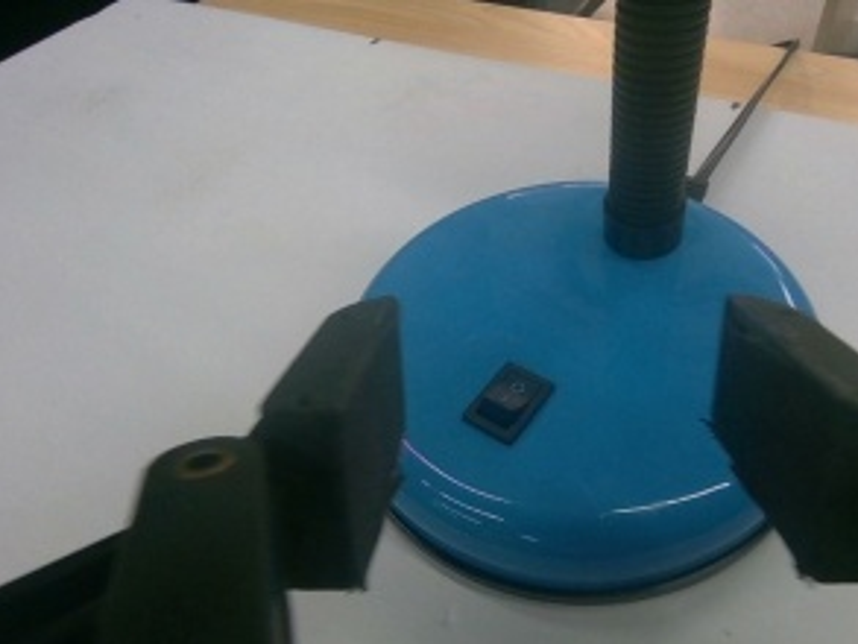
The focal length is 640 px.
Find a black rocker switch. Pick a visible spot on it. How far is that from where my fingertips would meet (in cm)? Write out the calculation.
Where the fingertips would meet: pixel (564, 388), depth ≈ 11.2 cm
Black rocker switch: pixel (499, 414), depth ≈ 16.2 cm
Ahead = object depth − fingertip depth = 16.2 − 11.2 = 5.0 cm
Right of the fingertips ≈ -1.3 cm
Down from the fingertips ≈ 1.0 cm
Total distance = √(ahead² + right² + down²) = √(5.0² + (-1.3)² + 1.0²) = 5.3 cm
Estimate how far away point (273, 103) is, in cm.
32.0
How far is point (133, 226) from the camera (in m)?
0.265
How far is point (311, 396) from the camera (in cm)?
7.4
